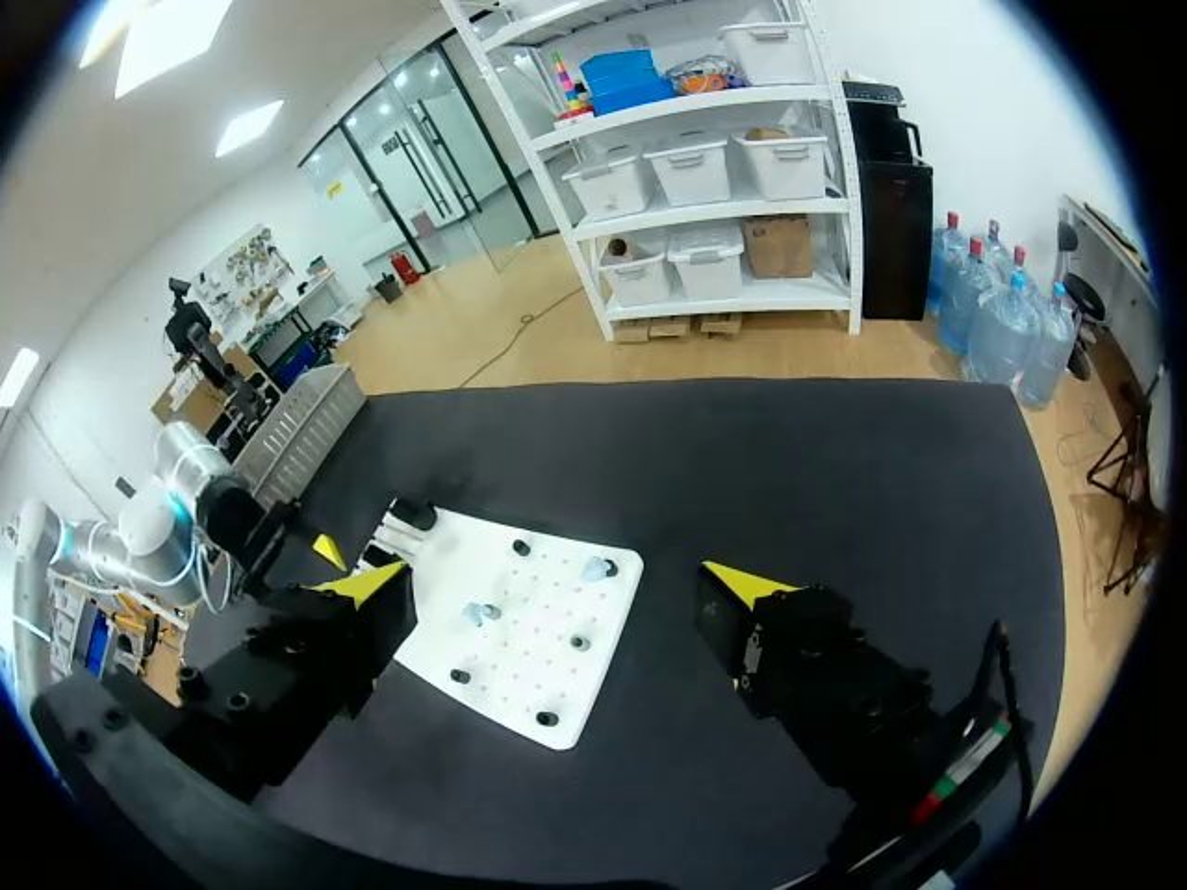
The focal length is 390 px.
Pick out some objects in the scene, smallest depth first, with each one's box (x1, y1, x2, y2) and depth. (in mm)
1. white perforated board: [373, 508, 644, 751]; 272 mm
2. gray plastic crate: [234, 363, 365, 508]; 512 mm
3. white storage bin: [734, 130, 827, 200]; 889 mm
4. white storage bin: [644, 132, 731, 206]; 1068 mm
5. white metal shelf: [573, 184, 849, 241]; 1073 mm
6. white storage bin: [562, 146, 653, 217]; 1236 mm
7. white metal shelf: [606, 269, 851, 321]; 1264 mm
8. cardboard box: [744, 215, 814, 278]; 1284 mm
9. white storage bin: [668, 222, 744, 300]; 1327 mm
10. white storage bin: [599, 250, 673, 306]; 1532 mm

